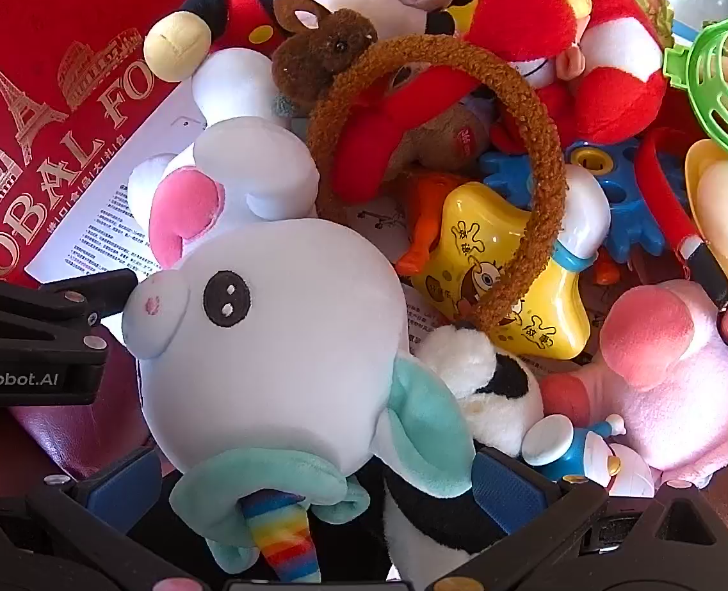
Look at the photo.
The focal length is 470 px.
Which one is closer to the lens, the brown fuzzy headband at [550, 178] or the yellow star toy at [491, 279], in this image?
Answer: the brown fuzzy headband
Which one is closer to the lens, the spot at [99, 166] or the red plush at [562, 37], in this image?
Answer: the red plush at [562, 37]
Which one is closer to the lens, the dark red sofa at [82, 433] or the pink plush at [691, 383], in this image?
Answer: the pink plush
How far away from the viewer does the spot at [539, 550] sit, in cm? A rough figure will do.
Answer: 6 cm
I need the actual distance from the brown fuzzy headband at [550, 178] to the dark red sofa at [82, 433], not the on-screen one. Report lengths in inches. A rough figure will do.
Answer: 13 in
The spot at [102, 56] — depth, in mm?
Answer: 261 mm
